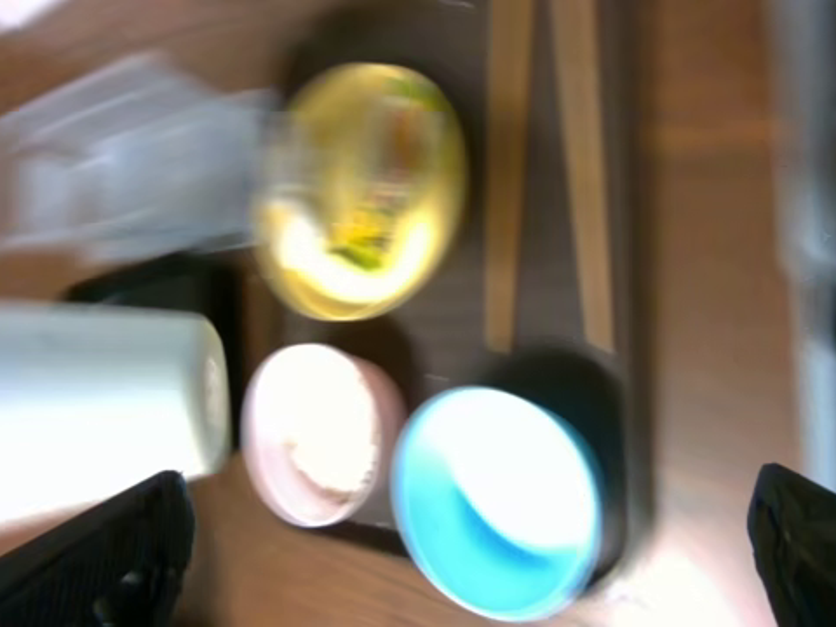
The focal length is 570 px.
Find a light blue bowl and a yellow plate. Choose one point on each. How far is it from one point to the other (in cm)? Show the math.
Light blue bowl: pixel (509, 580), depth ≈ 31.8 cm
Yellow plate: pixel (328, 288), depth ≈ 43.3 cm
Offset across the image ≈ 21.3 cm
Depth offset = 43.3 - 31.8 = 11.5 cm
Distance = √(offset across the image² + depth offset²) = √(21.3² + 11.5²) = 24.2 cm
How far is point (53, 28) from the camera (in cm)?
75.5
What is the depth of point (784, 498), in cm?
8.6
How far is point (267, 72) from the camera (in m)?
0.495
